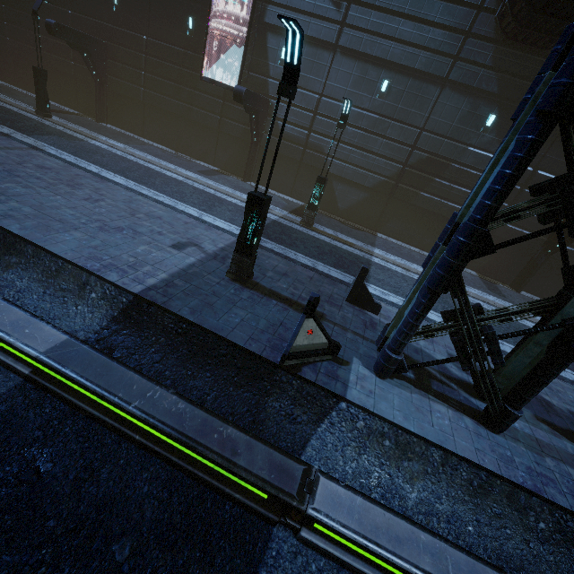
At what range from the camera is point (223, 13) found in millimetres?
16500

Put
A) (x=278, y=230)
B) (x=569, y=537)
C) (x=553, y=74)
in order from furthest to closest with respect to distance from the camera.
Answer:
(x=278, y=230) > (x=569, y=537) > (x=553, y=74)

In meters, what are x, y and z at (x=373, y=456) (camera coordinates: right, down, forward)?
(1.67, 3.26, 5.53)

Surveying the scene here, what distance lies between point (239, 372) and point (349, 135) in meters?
15.8

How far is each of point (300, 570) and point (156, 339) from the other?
15.5 ft

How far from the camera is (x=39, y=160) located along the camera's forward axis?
11.4 meters

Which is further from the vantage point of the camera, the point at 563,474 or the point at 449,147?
the point at 449,147

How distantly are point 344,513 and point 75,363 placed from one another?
5.01 meters

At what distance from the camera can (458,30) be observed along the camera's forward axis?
13.6m

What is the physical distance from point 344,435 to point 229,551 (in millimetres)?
2643

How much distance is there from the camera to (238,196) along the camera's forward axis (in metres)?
15.5

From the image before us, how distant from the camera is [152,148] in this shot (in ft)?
62.6

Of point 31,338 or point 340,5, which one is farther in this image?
point 340,5

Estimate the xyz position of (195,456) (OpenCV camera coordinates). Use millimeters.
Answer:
(-1534, 2836, 4789)

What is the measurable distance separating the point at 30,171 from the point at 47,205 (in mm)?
3094

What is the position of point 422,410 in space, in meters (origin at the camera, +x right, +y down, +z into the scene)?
(2.88, 2.61, 6.08)

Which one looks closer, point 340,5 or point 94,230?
point 94,230

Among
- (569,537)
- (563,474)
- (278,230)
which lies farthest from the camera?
(278,230)

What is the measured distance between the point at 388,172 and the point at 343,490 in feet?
54.4

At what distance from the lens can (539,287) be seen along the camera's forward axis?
55.3 ft

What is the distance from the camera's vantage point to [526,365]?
5.88m

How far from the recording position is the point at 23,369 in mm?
5148

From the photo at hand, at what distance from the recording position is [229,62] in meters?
17.5
